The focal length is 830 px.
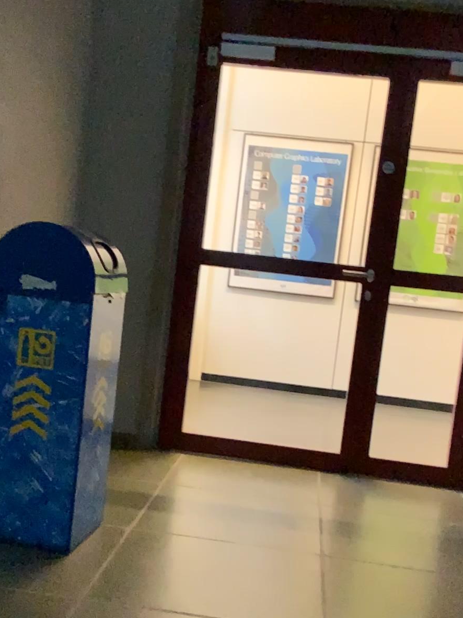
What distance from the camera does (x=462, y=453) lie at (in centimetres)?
428

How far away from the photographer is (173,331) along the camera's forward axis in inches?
173

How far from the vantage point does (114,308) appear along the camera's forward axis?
2783 millimetres

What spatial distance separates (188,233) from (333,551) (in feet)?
6.38

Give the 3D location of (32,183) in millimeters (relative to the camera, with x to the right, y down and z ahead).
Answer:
(-851, -536, 3571)

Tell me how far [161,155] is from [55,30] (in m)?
0.90

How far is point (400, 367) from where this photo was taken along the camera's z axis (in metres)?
4.38

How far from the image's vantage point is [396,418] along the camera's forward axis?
14.3ft

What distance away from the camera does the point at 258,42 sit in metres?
4.30

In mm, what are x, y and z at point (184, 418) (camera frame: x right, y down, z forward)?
(-251, 588, 4460)

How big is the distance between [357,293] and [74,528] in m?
2.12

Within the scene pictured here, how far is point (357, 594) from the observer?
8.77ft

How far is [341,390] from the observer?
4.41 metres

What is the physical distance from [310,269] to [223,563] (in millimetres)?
1981

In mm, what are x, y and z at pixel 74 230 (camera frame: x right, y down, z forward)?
(-794, -399, 4240)

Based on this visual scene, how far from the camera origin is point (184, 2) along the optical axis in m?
4.36
